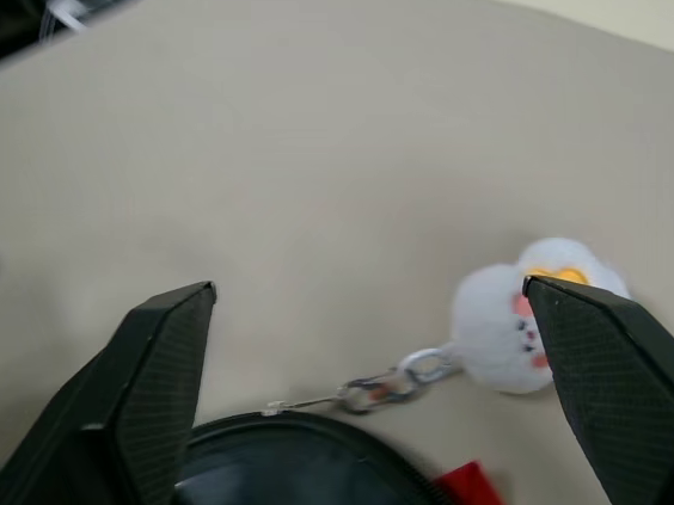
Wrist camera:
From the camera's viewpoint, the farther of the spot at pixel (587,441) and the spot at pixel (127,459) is the spot at pixel (587,441).
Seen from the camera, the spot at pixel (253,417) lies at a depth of 18.7 centimetres.
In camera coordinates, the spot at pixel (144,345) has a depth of 6.9 centimetres.
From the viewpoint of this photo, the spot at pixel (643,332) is 7.3 centimetres away.
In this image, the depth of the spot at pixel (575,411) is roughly 8.7 centimetres.
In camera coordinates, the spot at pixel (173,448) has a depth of 7.6 centimetres.
